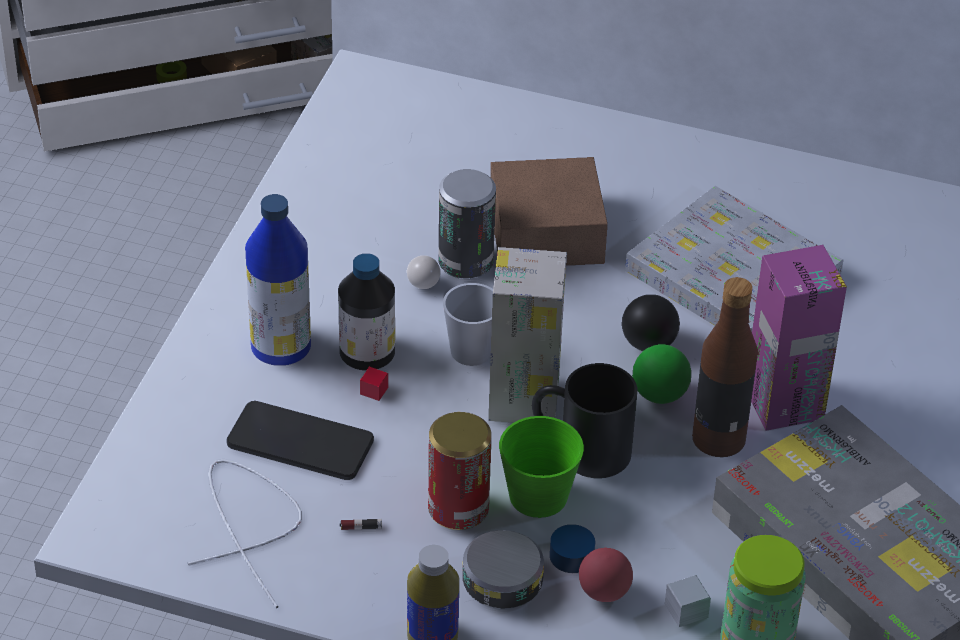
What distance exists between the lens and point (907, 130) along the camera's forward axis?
122.05 inches

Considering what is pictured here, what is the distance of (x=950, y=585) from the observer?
8.500 ft

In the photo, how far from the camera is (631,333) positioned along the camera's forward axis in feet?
9.432

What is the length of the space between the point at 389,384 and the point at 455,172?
26.9cm

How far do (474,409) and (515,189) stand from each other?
0.314m

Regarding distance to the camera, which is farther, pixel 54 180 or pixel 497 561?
pixel 54 180

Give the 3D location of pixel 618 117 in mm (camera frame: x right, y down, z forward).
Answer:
(177, -258, 3215)

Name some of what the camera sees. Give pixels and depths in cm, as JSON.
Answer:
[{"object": "ball", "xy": [662, 374], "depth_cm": 280.4}]

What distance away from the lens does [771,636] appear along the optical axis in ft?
8.327

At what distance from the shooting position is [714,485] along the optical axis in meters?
2.762

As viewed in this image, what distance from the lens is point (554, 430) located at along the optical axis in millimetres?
2726

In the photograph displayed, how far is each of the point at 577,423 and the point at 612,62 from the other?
0.634 meters

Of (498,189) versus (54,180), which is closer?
(498,189)

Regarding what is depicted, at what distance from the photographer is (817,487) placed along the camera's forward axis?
2.685 metres

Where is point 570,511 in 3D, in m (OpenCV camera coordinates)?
(0.098, 0.207, 2.730)

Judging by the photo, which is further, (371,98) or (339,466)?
(371,98)

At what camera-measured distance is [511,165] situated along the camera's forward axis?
3.043 meters

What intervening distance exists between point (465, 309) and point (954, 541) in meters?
0.623
